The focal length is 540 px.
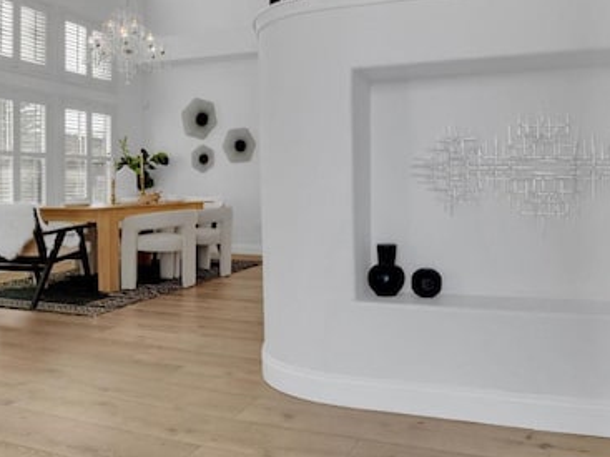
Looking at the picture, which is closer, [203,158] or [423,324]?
[423,324]

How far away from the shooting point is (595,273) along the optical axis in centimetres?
221

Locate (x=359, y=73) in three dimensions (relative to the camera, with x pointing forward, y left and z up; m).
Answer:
(2.29, -0.24, 0.67)

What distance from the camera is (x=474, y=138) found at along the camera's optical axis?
2327 millimetres

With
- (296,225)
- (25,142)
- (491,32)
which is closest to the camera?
(491,32)

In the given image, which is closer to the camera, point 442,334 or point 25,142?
point 442,334

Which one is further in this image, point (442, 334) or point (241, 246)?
point (241, 246)

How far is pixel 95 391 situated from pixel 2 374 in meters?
0.60

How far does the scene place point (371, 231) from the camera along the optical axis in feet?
8.33

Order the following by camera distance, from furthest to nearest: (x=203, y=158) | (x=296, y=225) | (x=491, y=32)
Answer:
(x=203, y=158) → (x=296, y=225) → (x=491, y=32)

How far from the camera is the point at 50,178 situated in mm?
6947

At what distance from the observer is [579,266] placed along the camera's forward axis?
223 centimetres

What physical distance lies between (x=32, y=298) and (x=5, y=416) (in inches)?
98.3

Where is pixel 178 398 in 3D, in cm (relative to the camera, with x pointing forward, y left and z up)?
(251, 55, -75)

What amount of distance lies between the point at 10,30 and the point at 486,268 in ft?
20.2

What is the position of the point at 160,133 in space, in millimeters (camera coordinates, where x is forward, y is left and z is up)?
(8174, 2101, 1418)

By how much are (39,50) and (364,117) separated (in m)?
5.68

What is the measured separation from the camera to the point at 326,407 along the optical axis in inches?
91.8

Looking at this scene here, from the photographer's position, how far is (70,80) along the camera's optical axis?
23.4ft

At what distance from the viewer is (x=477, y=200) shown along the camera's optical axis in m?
2.37

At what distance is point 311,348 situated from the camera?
243 centimetres

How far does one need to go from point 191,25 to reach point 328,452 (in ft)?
23.7

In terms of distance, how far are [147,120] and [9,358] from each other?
563cm
